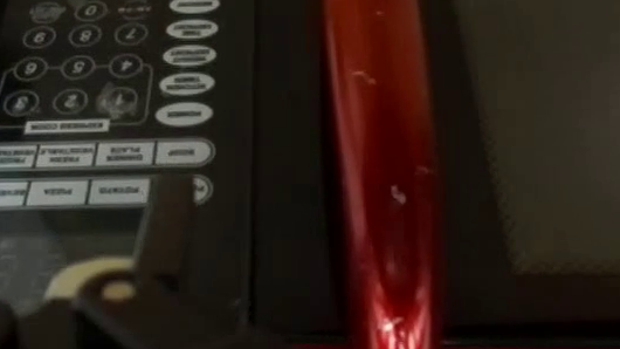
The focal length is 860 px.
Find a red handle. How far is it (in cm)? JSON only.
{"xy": [373, 25], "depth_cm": 22.7}
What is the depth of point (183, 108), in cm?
26.9
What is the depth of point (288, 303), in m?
0.223
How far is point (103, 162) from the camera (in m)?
0.255
